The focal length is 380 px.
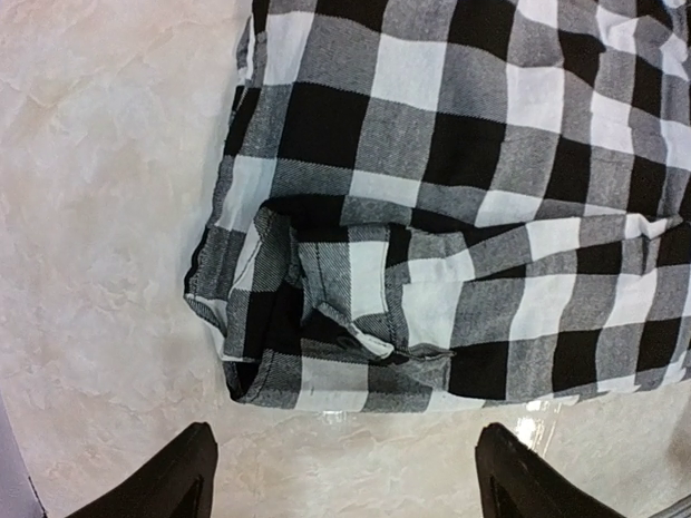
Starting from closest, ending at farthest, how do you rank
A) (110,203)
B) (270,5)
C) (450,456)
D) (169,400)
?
(270,5)
(110,203)
(169,400)
(450,456)

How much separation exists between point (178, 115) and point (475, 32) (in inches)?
6.72

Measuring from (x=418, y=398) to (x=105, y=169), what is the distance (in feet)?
0.731

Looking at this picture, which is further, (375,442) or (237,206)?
(375,442)

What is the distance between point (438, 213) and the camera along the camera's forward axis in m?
0.198

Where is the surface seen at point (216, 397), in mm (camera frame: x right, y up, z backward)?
(-79, -85, -213)

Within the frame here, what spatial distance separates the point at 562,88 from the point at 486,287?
0.125 m

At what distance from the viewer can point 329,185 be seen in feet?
0.613

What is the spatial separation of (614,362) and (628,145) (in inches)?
5.90

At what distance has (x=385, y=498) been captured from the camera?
0.778ft

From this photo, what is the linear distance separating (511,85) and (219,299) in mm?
200

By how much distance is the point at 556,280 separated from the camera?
198 millimetres

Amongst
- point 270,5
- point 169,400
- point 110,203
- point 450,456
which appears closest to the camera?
point 270,5

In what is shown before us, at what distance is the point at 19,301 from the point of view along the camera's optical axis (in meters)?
0.192

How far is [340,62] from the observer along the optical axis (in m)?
0.176

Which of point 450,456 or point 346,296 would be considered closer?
point 346,296

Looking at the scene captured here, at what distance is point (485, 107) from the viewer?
7.20 inches

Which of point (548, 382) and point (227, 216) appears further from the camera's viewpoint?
point (548, 382)

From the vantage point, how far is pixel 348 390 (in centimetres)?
19.5

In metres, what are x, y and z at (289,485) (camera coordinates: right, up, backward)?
(-0.039, -0.156, -0.228)

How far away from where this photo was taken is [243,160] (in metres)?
0.180

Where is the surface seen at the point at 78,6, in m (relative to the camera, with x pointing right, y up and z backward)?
(-0.172, 0.162, -0.164)

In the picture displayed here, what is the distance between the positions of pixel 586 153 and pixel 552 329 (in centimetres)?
11.3
